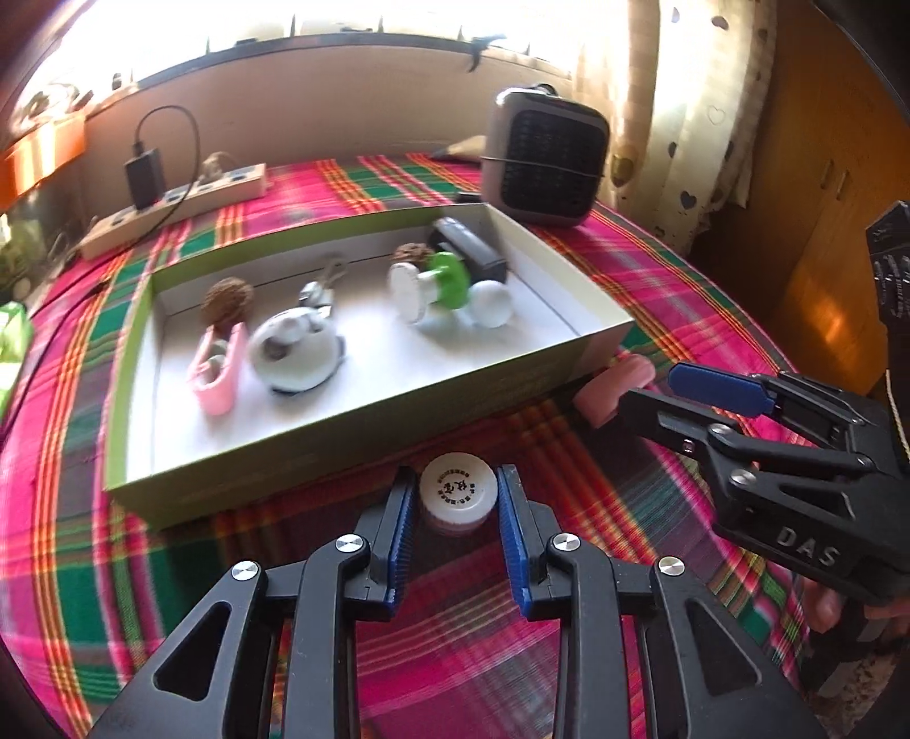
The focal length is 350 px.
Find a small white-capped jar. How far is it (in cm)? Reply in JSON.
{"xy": [456, 495], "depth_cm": 11.1}
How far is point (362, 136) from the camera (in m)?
0.455
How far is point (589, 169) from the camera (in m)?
0.262
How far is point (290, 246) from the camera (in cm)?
18.8
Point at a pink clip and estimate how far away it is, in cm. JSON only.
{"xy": [226, 372], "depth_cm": 12.7}
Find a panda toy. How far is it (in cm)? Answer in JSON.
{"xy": [296, 350], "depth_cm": 14.2}
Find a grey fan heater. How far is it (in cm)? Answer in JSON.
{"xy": [546, 154], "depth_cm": 25.2}
